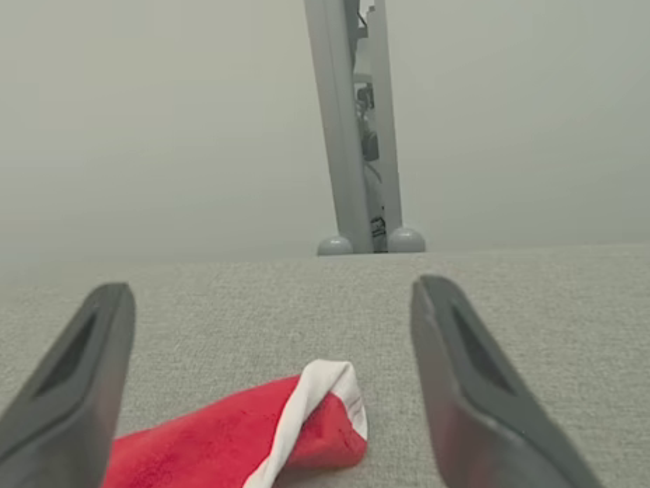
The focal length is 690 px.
(1) Please tell me the depth of point 6,183 as seen from the camera. A rough figure will do. Spell it out.
Solution: seventy-four centimetres
(2) Could you figure out which of point 450,17 and point 244,195 is farther away?
Solution: point 244,195
(3) For this image, determine the depth of point 210,24. A rough figure will do. Spell it out.
Solution: sixty-four centimetres
(4) What's the front-to-back distance from point 598,293 to point 523,128, relative to the camera? A rough figure will do. Spell it out.
Solution: twenty-nine centimetres
(5) What's the distance to point 647,442 from the camera position? A rough figure will do. Spell it out.
Solution: twenty-seven centimetres
(6) In the actual world, point 450,17 is how far from point 523,128? A rough figure will do. Spell it out.
Solution: thirteen centimetres
(7) Roughly how far is point 598,293 from point 210,24 in the actual scene? A rough figure will do. Spell it out.
Solution: forty-four centimetres
